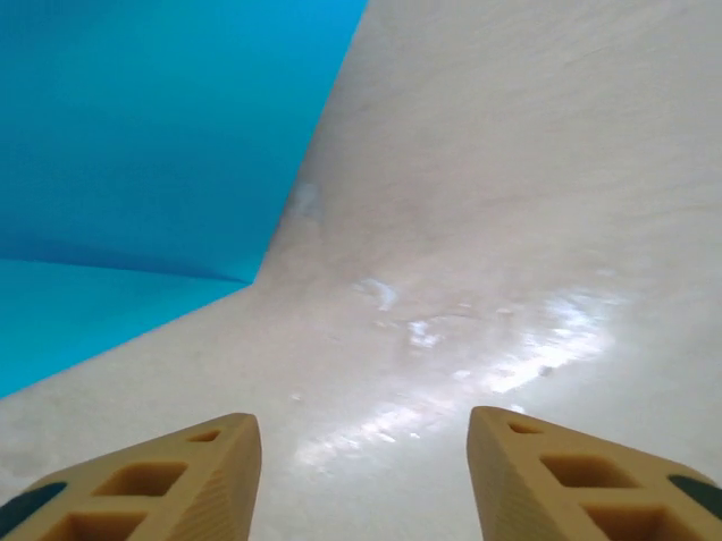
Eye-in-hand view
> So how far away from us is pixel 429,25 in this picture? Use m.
0.144m
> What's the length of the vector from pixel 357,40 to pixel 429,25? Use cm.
2.4cm
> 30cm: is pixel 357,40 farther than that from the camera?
no
